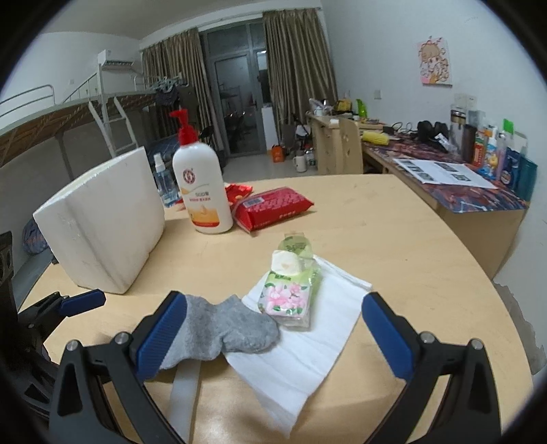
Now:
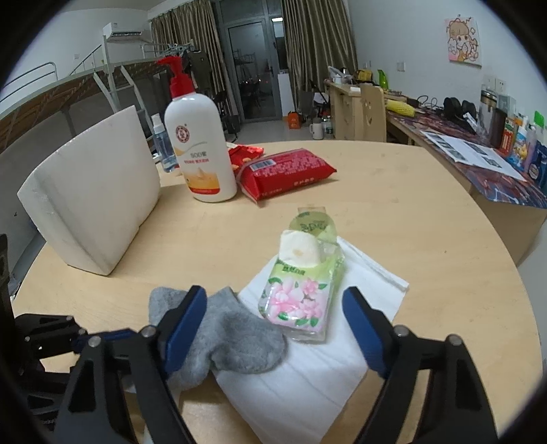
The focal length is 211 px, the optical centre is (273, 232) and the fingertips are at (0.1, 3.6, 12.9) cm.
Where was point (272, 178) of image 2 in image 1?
[261, 212]
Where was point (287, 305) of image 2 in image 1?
[279, 300]
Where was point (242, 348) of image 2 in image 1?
[247, 332]
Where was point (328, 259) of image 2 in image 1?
[307, 270]
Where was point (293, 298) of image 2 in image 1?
[283, 295]
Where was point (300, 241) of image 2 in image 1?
[286, 257]
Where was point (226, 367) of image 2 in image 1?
[234, 346]
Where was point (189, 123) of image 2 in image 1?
[195, 168]
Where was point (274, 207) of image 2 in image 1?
[264, 236]
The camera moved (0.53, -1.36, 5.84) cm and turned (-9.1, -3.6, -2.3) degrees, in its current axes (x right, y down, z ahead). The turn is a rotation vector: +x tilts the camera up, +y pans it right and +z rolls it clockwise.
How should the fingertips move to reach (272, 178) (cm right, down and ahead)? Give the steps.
Match in image 1: (261, 212)
Lens distortion: small
Corrected for the turn = (261, 212) rotated by (9.1, 3.6, 2.3) degrees = (276, 177)
Parallax in x = 276 - 272 = 4 px, too small to triangulate
Estimated depth ≈ 24.4 cm
Right of the camera ≈ -0.2 cm
Down from the camera ≈ -6.5 cm
From the fingertips = (right, down, depth) - fingertips = (-0.2, -6.5, 24.4) - (0.1, 3.6, 12.9) = (-0.3, -10.1, 11.5) cm
If I closed now, would that point be between the fingertips? no
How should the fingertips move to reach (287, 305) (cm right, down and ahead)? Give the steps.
Match in image 1: (279, 300)
Lens distortion: small
Corrected for the turn = (279, 300) rotated by (9.1, 3.6, 2.3) degrees = (290, 265)
Parallax in y = 265 - 305 = -40 px
Pixels from centre = 265 - 232 = 33 px
Depth = (focal length * move down - pixels from centre * move ahead) / parallax = (211 * (-1.36) - 33 * 5.84) / (-40) = (-286.96 - 192.72) / (-40) = -479.68 / (-40) = 12.0 cm
Right of the camera ≈ 0.8 cm
Down from the camera ≈ 4.4 cm
From the fingertips = (right, down, depth) - fingertips = (0.8, 4.4, 12.0) - (0.1, 3.6, 12.9) = (0.7, 0.8, -0.9) cm
If I closed now, would that point be between the fingertips? yes
